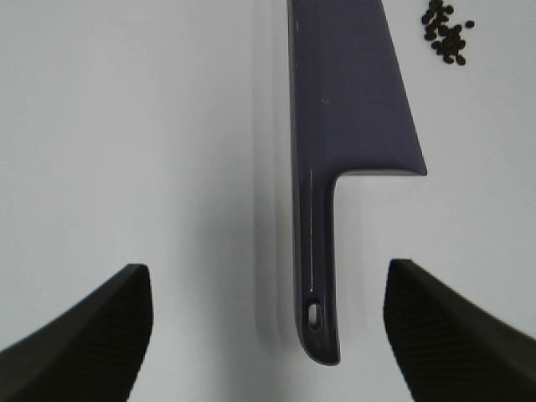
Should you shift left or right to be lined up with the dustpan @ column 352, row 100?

Right

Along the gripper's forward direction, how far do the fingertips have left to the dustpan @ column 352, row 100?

26.2 centimeters

